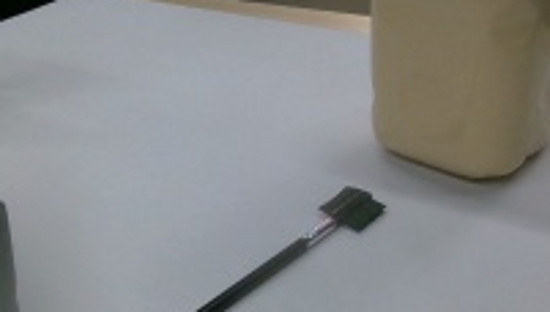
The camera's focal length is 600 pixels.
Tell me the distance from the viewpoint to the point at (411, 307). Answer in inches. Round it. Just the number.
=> 9
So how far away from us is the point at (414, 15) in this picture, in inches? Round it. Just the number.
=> 11
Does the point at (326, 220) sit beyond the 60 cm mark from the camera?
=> no
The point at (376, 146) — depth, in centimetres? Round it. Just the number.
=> 35
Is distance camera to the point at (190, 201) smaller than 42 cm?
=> yes
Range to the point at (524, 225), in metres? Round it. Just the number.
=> 0.27
